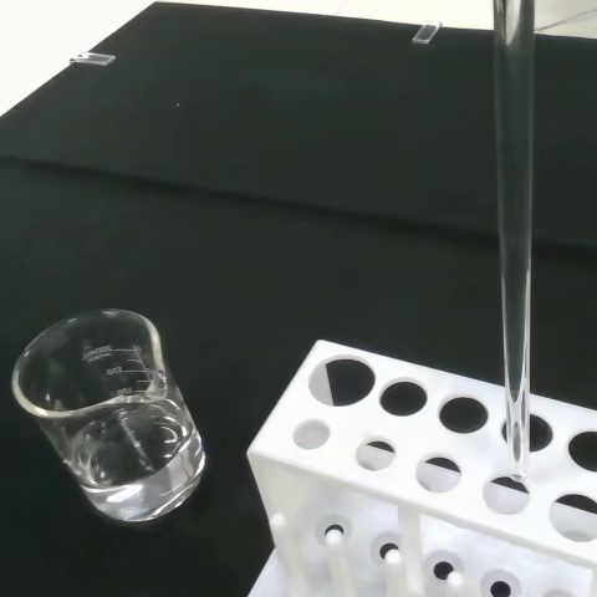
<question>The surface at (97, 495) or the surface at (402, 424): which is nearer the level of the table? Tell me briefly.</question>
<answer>It's the surface at (97, 495).</answer>
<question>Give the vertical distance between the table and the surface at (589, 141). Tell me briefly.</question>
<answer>It's 0.0cm up.</answer>
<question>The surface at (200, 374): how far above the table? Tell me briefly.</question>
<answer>Its height is 0.0cm.</answer>
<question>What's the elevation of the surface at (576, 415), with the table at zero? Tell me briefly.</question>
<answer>It's 8.8cm up.</answer>
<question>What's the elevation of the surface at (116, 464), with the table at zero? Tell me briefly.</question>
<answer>Its height is 4.2cm.</answer>
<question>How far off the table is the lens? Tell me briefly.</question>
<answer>The camera is at 35.5cm.</answer>
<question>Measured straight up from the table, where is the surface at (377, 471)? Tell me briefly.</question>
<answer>Its height is 8.8cm.</answer>
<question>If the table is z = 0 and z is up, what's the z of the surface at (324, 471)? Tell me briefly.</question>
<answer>Its height is 8.9cm.</answer>
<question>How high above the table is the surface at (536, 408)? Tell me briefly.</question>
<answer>Its height is 8.7cm.</answer>
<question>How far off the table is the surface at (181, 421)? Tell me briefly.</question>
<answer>It's 4.4cm up.</answer>
